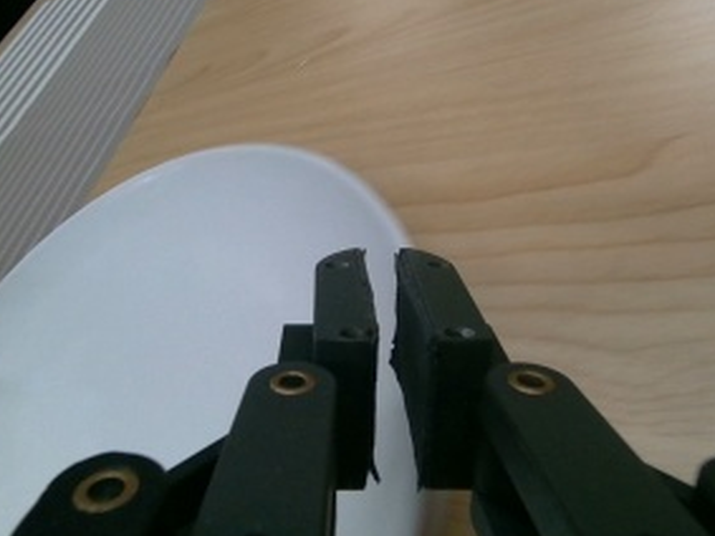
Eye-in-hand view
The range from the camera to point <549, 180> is 6.6 in.
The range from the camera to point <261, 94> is 10.6 in.
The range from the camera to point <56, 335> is 8.1 in.
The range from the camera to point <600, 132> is 6.7 in.
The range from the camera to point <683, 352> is 5.0 in.
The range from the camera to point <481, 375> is 3.0 in.
